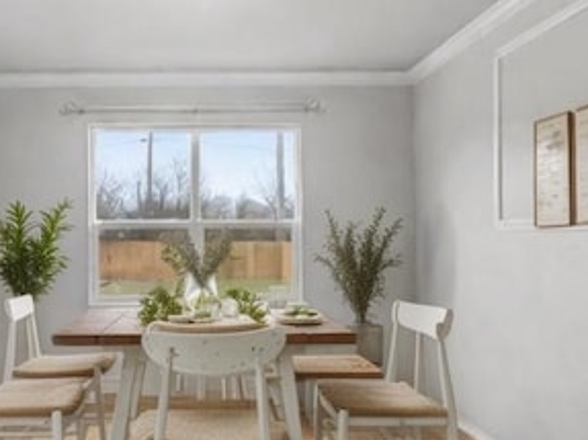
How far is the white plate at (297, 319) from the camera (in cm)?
286.9
